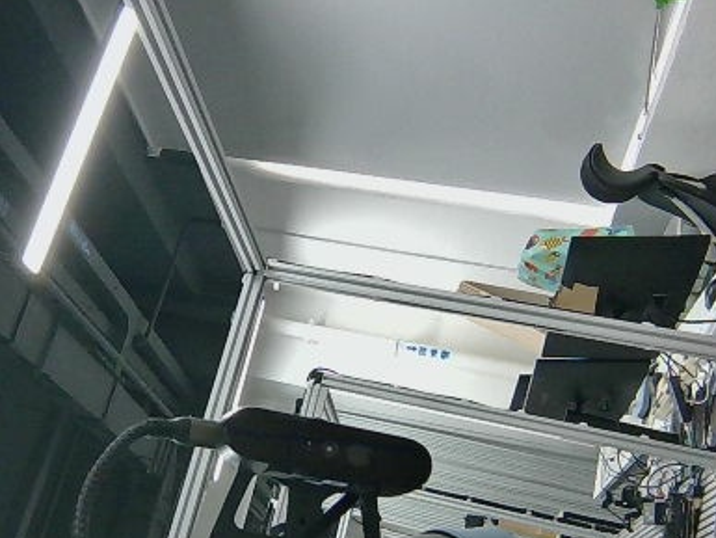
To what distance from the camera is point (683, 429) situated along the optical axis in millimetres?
2313

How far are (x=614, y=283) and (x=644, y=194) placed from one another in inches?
24.89

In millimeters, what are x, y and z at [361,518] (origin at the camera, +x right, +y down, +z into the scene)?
(2, 106, 361)

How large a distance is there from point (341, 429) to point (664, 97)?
147.58 inches

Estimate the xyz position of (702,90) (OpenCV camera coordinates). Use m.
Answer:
(1.383, -0.718, 3.691)

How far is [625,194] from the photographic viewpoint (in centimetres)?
273.6

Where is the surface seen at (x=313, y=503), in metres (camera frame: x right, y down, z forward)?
(-0.018, 0.098, 0.352)

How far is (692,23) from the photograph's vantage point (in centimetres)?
340.0

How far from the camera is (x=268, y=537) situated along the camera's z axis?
34.3 cm

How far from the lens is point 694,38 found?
11.356 feet

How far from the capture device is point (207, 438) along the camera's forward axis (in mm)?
335

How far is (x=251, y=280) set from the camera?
1517mm

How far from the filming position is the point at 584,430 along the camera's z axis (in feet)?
6.436

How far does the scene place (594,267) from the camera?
2206 millimetres
